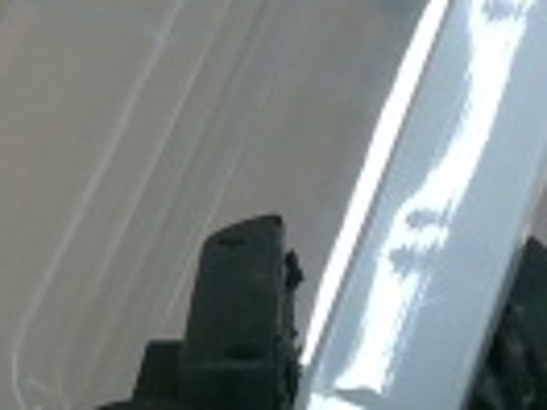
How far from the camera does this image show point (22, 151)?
13.07 inches

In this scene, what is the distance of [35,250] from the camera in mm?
322

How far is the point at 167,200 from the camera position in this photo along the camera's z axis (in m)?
0.33

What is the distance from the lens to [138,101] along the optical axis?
1.111 ft

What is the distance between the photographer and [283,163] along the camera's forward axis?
1.093ft

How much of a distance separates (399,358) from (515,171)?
0.073 ft

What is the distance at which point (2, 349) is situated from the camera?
311 mm

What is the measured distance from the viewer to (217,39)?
1.137 feet

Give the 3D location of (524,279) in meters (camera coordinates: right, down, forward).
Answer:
(0.027, 0.008, 0.096)

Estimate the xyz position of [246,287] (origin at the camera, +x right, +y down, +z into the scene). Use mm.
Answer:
(-3, 9, 99)

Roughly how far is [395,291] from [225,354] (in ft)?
0.06

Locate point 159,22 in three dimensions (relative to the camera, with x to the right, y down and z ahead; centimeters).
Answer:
(-4.2, -6.7, 34.8)

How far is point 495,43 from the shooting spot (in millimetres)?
95

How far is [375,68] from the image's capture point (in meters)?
0.34

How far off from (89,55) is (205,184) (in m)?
0.07
